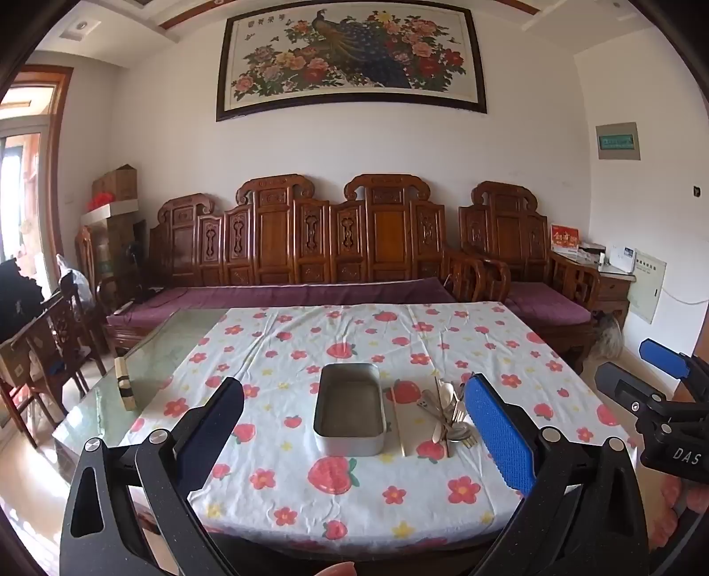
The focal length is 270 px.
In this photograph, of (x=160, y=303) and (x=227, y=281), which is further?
(x=227, y=281)

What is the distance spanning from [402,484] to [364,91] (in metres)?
1.864

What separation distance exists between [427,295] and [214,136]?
1727 mm

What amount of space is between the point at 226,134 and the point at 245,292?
1.094 m

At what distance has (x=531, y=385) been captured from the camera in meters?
0.536

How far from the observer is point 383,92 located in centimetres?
132.5

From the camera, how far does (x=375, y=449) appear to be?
406 millimetres

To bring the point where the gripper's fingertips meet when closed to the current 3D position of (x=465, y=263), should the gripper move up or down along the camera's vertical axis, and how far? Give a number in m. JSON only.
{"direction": "up", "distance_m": 0.215}

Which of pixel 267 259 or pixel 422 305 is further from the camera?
pixel 267 259

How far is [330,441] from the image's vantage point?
393 millimetres

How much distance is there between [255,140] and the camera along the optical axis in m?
1.462

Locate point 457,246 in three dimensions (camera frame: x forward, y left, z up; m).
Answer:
(1.658, -0.671, 0.358)

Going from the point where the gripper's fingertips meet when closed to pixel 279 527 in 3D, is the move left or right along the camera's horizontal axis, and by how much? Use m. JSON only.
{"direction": "left", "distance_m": 0.106}

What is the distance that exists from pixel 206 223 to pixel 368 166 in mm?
1134

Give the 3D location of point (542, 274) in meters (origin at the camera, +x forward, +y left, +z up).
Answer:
(1.551, -1.300, 0.185)

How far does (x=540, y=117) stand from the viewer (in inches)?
50.77

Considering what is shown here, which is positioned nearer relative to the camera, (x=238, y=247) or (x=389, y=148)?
(x=389, y=148)

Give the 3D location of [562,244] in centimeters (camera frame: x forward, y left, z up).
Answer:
(151.3, -149.7, 40.9)

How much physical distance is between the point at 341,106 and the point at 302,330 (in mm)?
1420

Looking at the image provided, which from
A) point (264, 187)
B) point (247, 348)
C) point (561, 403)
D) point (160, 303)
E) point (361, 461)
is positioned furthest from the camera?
point (264, 187)

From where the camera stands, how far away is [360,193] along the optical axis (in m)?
1.558

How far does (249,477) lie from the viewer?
358 mm

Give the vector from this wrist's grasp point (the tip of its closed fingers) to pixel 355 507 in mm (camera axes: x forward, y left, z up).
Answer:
(187, -2, -268)

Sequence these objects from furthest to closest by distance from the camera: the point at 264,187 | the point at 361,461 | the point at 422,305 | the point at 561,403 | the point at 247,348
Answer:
1. the point at 264,187
2. the point at 422,305
3. the point at 247,348
4. the point at 561,403
5. the point at 361,461

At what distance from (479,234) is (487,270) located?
0.491 m

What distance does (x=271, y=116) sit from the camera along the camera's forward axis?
140.3 cm

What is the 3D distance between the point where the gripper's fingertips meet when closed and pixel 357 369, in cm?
47.1
